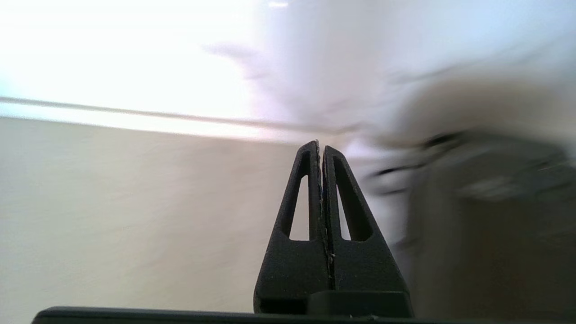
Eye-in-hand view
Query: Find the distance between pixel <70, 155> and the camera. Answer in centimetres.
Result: 52.5 cm
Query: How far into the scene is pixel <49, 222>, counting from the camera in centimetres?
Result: 46.9 cm
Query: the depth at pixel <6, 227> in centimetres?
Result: 45.4 cm
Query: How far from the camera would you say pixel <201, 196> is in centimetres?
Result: 52.0 cm
